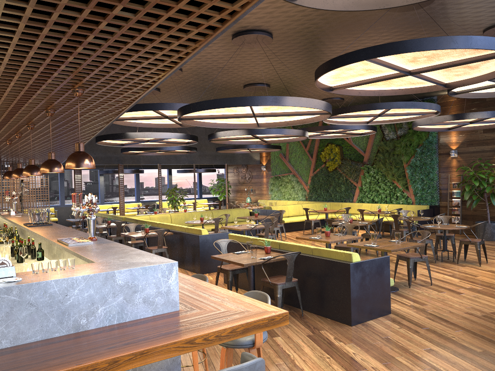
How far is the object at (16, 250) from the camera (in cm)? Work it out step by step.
Endpoints: (17, 240), (16, 260)
Real size ≈ 25.7 cm
Apparent size = √((17 - 16)² + (260 - 240)²) = 20 px
Focal length ≈ 430 px
Depth = focal length × real size / apparent size = 430 × 25.7 / 20 = 552.5 cm
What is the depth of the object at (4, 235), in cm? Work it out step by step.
Endpoints: (5, 228), (4, 243)
Real size ≈ 26.5 cm
Apparent size = √((5 - 4)² + (243 - 228)²) = 15 px
Depth = focal length × real size / apparent size = 430 × 26.5 / 15 = 759.7 cm
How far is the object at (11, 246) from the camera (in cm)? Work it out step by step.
Endpoints: (11, 239), (11, 256)
Real size ≈ 24.6 cm
Apparent size = 256 - 239 = 17 px
Depth = focal length × real size / apparent size = 430 × 24.6 / 17 = 622.2 cm
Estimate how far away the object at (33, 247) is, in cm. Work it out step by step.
Endpoints: (33, 238), (33, 259)
Real size ≈ 27.9 cm
Apparent size = 259 - 238 = 21 px
Depth = focal length × real size / apparent size = 430 × 27.9 / 21 = 571.3 cm
